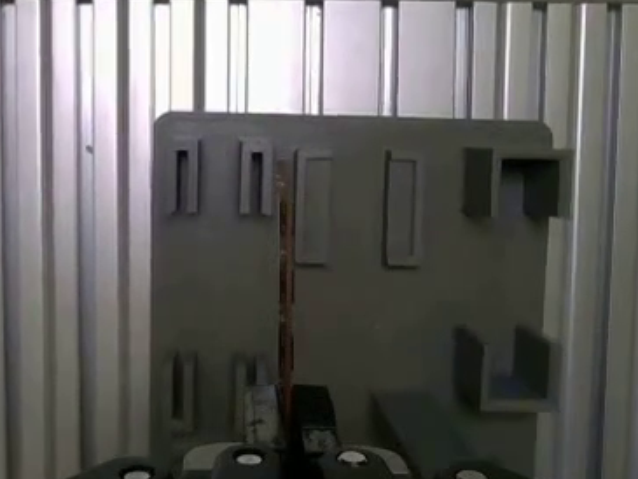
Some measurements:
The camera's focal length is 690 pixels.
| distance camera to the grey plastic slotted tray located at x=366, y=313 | 368 mm |
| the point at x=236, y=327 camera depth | 359 mm |
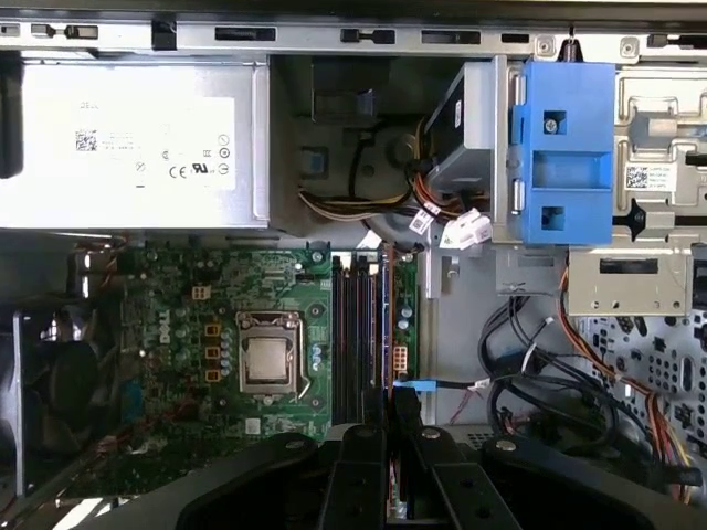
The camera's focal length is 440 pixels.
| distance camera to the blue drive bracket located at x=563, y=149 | 196 mm |
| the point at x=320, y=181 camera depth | 355 mm |
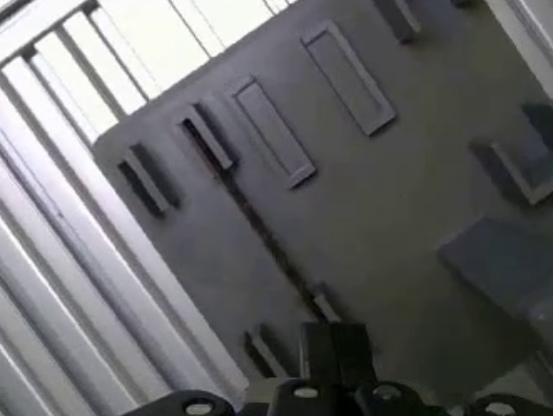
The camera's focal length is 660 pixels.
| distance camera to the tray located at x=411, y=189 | 331 mm |
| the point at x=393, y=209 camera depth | 333 mm |
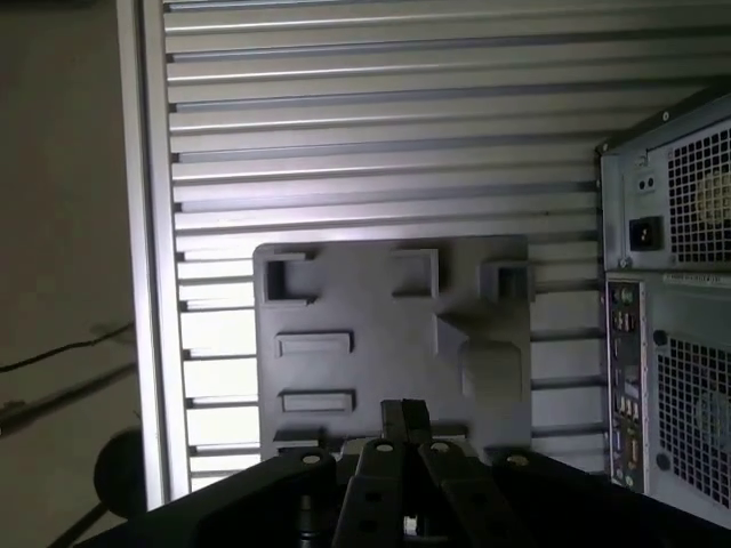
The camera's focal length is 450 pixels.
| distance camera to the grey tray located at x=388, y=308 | 354 mm |
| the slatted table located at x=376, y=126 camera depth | 358 mm |
